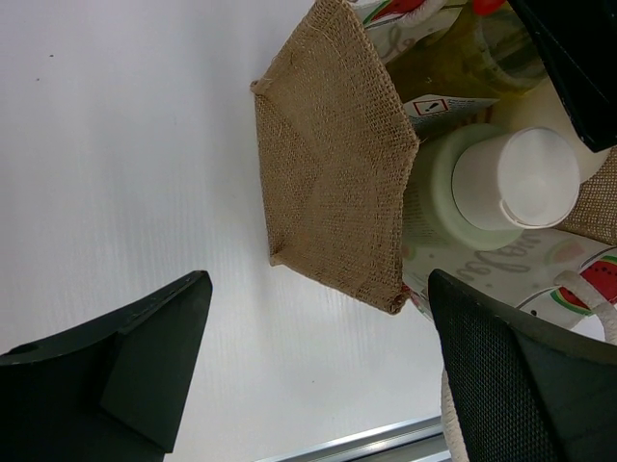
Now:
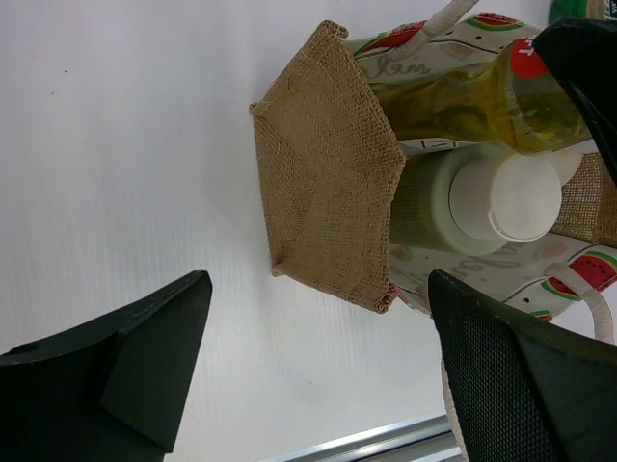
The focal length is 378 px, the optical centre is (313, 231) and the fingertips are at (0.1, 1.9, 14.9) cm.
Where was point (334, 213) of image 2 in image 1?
[338, 201]
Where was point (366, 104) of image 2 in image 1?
[377, 81]
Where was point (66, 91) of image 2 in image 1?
[61, 79]
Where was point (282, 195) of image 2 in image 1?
[283, 180]
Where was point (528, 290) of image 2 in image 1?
[537, 300]
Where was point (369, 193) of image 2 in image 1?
[378, 181]
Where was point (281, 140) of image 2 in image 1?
[283, 120]
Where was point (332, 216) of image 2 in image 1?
[335, 204]
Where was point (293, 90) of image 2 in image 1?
[296, 66]
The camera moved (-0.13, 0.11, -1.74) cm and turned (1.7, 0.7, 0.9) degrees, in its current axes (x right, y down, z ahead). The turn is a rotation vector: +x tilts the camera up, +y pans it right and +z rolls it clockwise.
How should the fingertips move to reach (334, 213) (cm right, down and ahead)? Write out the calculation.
Match in image 1: (338, 201)
Lens distortion: small
Corrected for the turn = (338, 201) rotated by (-1.7, -0.7, -0.9) degrees = (333, 212)
Shift in x = 333 − 334 = -1 px, too small to triangulate
Depth ≈ 21.5 cm
Right of the camera = (x − centre x) × depth / focal length = (334 − 313) × 21.5 / 378 = 1.2 cm
Down from the camera = (y − centre y) × depth / focal length = (213 − 231) × 21.5 / 378 = -1.0 cm
From the fingertips = (right, down, depth) − fingertips = (1.2, -1.0, 21.5) − (0.1, 1.9, 14.9) = (1.1, -2.9, 6.6) cm
Is that point where the fingertips would close? no
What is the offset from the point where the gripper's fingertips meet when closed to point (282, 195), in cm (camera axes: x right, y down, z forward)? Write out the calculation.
Match in image 1: (283, 180)
Lens distortion: small
Corrected for the turn = (283, 180) rotated by (-1.7, -0.7, -0.9) degrees = (278, 192)
Shift in x = 278 − 282 = -4 px, too small to triangulate
Depth ≈ 28.0 cm
Right of the camera = (x − centre x) × depth / focal length = (282 − 313) × 28.0 / 378 = -2.3 cm
Down from the camera = (y − centre y) × depth / focal length = (195 − 231) × 28.0 / 378 = -2.7 cm
From the fingertips = (right, down, depth) − fingertips = (-2.3, -2.7, 28.0) − (0.1, 1.9, 14.9) = (-2.4, -4.6, 13.1) cm
Is that point where the fingertips would close? no
